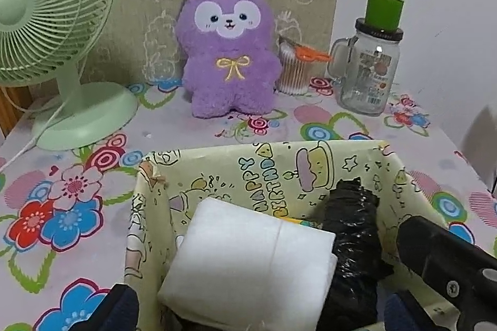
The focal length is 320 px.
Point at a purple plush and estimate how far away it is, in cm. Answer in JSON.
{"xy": [224, 26], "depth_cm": 38.3}
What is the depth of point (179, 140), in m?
0.395
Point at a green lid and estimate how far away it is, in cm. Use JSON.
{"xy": [382, 7], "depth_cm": 36.0}
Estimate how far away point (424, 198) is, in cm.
20.5
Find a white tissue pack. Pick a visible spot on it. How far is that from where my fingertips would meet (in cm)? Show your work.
Where the fingertips would meet: pixel (258, 282), depth: about 13.1 cm
White tissue pack: pixel (245, 268), depth: about 16.8 cm
Ahead = object depth - fingertip depth = 16.8 - 13.1 = 3.7 cm
Right of the fingertips: about -0.7 cm
Down from the fingertips: about 0.2 cm
Straight-line distance = sqrt(ahead^2 + right^2 + down^2) = sqrt(3.7^2 + (-0.7)^2 + 0.2^2) = 3.8 cm
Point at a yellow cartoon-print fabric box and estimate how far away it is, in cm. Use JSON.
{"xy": [280, 178], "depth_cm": 25.1}
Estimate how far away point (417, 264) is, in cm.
10.0
